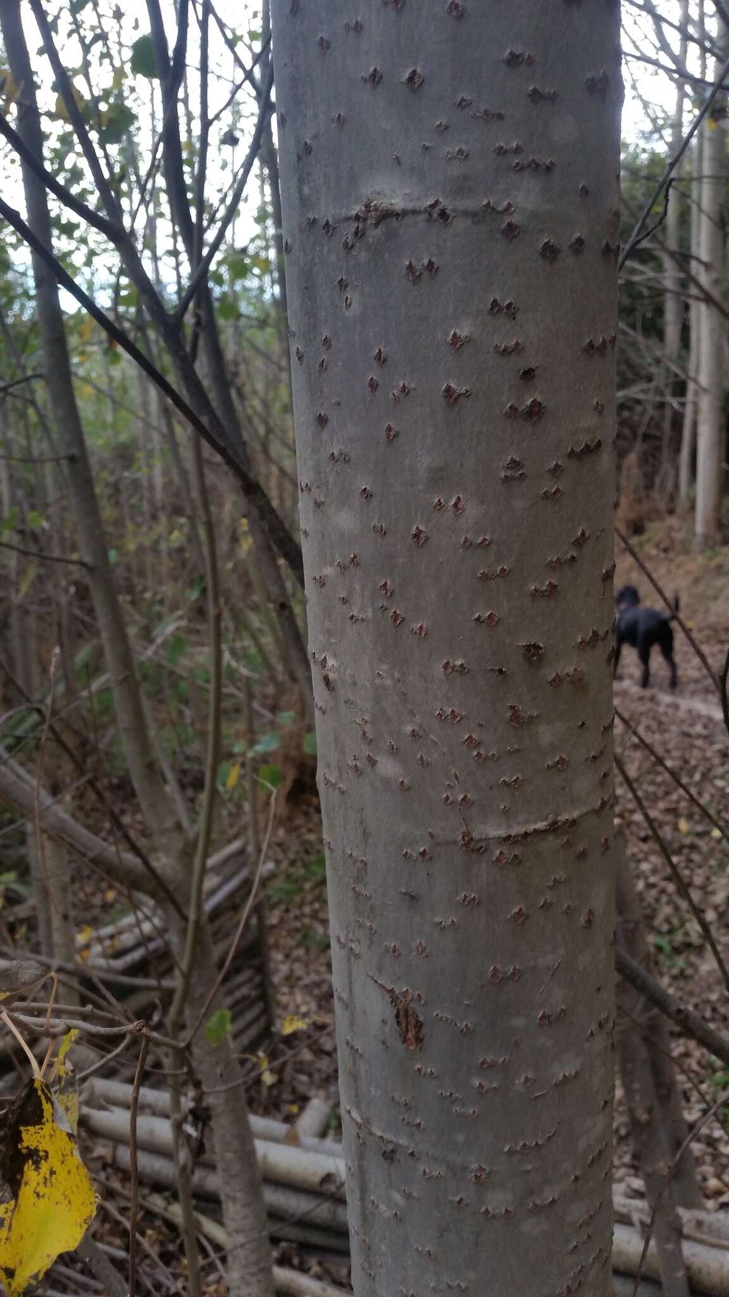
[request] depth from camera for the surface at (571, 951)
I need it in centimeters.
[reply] Its depth is about 119.2 centimeters.
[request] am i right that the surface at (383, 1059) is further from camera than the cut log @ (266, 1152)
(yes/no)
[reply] no
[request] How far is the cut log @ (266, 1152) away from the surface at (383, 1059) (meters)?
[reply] Close to 1.368 meters.
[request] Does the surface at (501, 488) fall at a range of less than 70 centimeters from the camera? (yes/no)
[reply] no
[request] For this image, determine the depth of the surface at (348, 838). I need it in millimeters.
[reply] I'd say 1207 millimeters.
